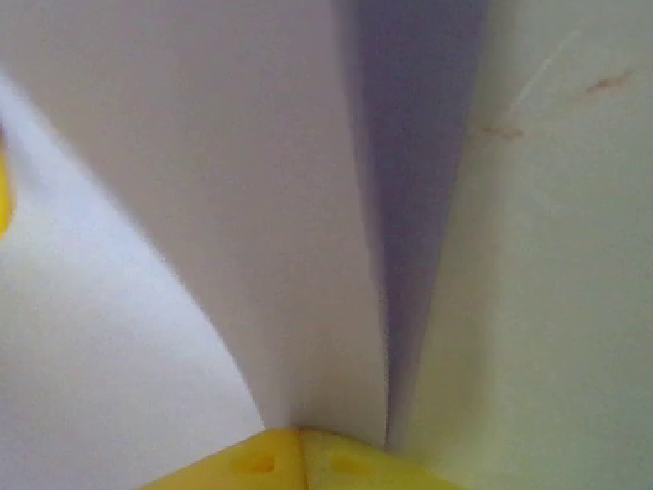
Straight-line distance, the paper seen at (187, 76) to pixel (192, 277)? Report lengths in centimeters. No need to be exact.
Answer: 3cm.
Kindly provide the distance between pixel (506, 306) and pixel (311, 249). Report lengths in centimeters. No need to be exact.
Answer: 2cm.
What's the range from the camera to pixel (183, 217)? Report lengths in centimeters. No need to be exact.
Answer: 9cm.
